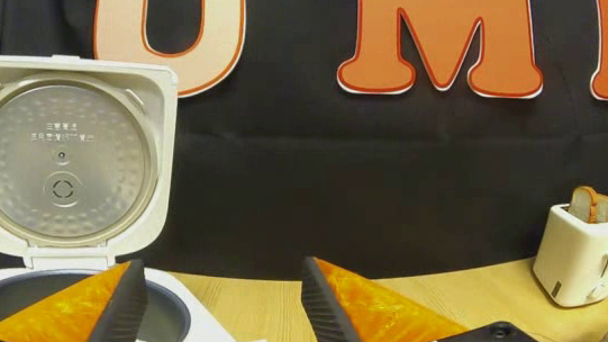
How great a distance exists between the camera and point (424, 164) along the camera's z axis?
0.57 meters

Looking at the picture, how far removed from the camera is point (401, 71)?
50.0 cm

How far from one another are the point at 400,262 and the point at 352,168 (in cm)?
23.9

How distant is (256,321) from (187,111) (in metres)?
0.40

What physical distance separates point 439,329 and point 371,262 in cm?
56.5

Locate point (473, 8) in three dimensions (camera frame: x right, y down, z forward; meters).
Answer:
(0.280, -0.260, 0.462)

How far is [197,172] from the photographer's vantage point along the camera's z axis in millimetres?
569

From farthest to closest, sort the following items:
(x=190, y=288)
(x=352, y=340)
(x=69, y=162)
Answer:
(x=190, y=288) > (x=69, y=162) > (x=352, y=340)

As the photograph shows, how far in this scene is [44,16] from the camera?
1.788 feet

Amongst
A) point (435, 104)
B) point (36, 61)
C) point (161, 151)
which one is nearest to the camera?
point (36, 61)

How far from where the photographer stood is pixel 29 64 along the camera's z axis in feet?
0.80

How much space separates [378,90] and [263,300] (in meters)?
0.43

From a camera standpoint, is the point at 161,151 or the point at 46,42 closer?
the point at 161,151

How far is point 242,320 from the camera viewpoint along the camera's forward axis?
53.9cm

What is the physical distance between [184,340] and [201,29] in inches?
19.18

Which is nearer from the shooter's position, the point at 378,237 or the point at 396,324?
the point at 396,324

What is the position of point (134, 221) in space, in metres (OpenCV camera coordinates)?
(-0.195, 0.074, 0.389)

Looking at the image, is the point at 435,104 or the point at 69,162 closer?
the point at 69,162

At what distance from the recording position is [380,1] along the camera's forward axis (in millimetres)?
471

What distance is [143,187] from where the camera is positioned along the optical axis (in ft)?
1.23

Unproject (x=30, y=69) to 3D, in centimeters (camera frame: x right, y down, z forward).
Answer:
(-25.0, -10.0, 24.9)

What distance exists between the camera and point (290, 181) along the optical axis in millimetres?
573

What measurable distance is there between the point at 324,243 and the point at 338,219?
0.187ft
